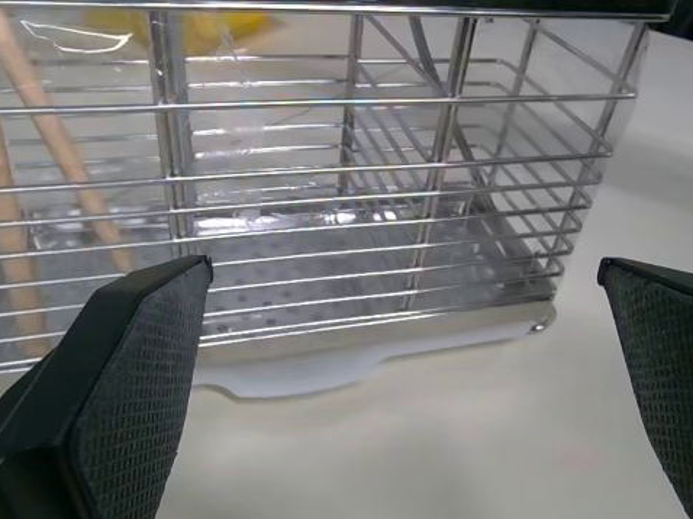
<question>nearer the camera? the spot at (624,313) or the spot at (264,447)
Format: JSON</question>
<answer>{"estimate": "spot at (624,313)"}</answer>
<question>nearer the camera? the spot at (471,297) or the spot at (19,429)
Format: JSON</question>
<answer>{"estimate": "spot at (19,429)"}</answer>
<question>Quick sanity check: the spot at (411,441) more than 45 centimetres out from the camera? Format: JSON</question>
<answer>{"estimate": false}</answer>
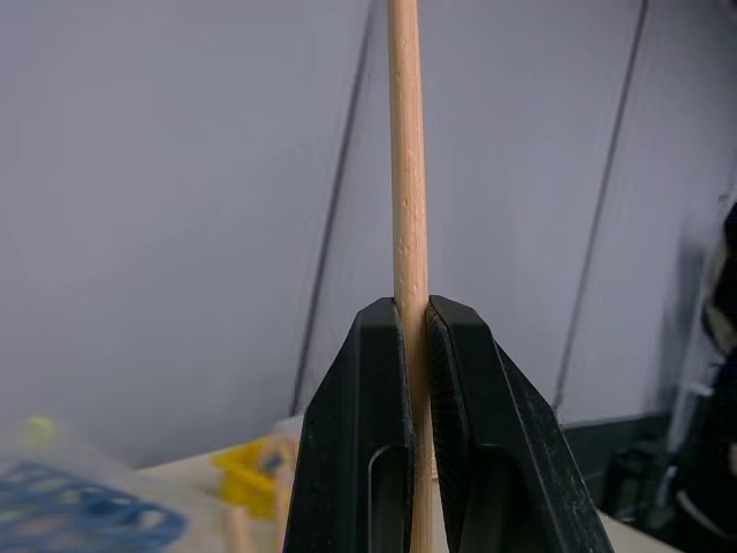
<question>nearer the camera? the spot at (77,531) or the spot at (408,197)
Format: JSON</question>
<answer>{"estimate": "spot at (408,197)"}</answer>
<question>nearer the camera? the spot at (100,483) or the spot at (491,426)
Format: JSON</question>
<answer>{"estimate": "spot at (491,426)"}</answer>
<question>Quick sanity check: the spot at (97,510) more than 20 centimetres out from the camera? Format: JSON</question>
<answer>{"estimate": true}</answer>
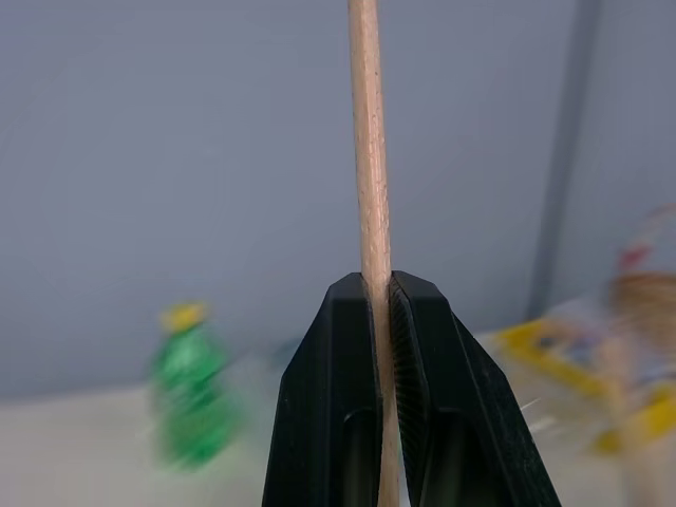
<question>nearer the camera? the spot at (336,296) or the spot at (168,433)
Format: JSON</question>
<answer>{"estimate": "spot at (336,296)"}</answer>
<question>Quick sanity check: the spot at (408,462) more than 10 centimetres out from the camera? Format: JSON</question>
<answer>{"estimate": false}</answer>
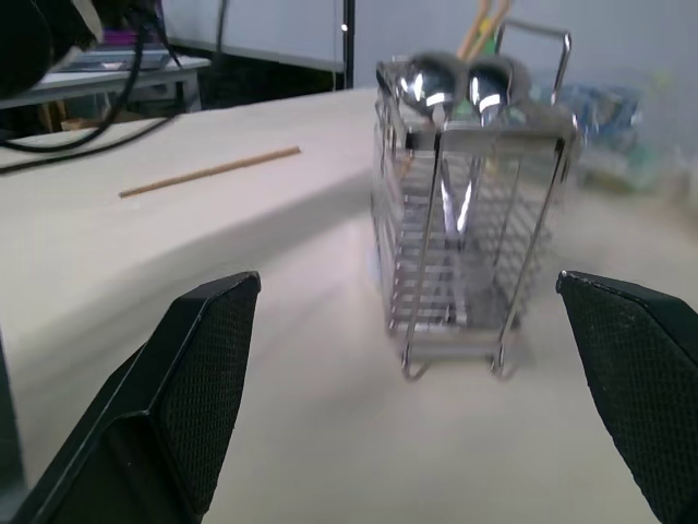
<question>nearer the camera? the spot at (605,93) or the spot at (187,296)
Format: JSON</question>
<answer>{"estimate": "spot at (187,296)"}</answer>
<question>Quick sanity check: the spot at (303,224) more than 78 centimetres out from the camera? Format: JSON</question>
<answer>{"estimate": false}</answer>
